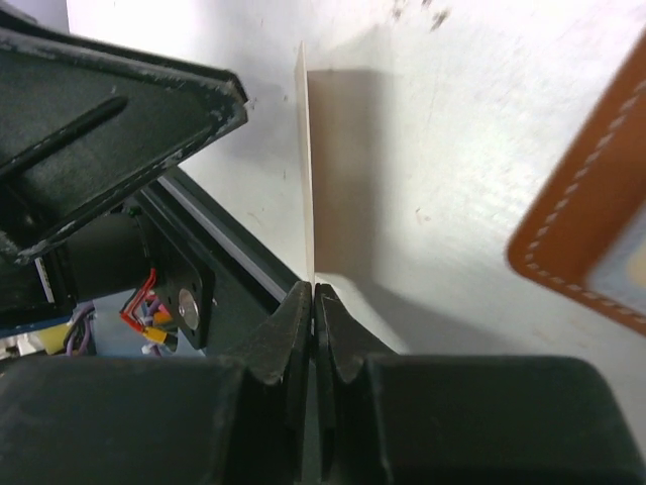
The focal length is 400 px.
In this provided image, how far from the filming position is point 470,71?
0.109 m

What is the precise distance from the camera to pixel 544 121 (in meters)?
0.098

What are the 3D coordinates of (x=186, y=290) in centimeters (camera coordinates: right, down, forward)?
(-9.5, 3.5, 28.0)

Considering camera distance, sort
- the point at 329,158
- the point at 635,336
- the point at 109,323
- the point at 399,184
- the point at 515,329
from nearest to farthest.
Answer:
the point at 635,336
the point at 515,329
the point at 399,184
the point at 329,158
the point at 109,323

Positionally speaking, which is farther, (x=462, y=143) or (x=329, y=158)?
(x=329, y=158)

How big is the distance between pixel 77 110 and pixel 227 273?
13.9 cm

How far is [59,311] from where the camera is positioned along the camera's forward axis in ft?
0.859

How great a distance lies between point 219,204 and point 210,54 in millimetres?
84

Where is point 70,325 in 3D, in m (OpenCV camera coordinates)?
(-0.378, 0.128, 0.594)

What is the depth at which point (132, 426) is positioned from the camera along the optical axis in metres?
0.030

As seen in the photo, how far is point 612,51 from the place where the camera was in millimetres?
85

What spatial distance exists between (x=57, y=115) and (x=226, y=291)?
0.150 metres

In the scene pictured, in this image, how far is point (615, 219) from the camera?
64 millimetres

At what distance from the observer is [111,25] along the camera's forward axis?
32.4 centimetres

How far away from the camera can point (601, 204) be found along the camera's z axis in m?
0.065

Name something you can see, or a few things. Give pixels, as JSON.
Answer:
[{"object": "thin gold-tan credit card", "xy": [308, 172]}]

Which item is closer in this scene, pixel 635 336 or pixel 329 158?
pixel 635 336

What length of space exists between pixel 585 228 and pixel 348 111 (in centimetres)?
9.8
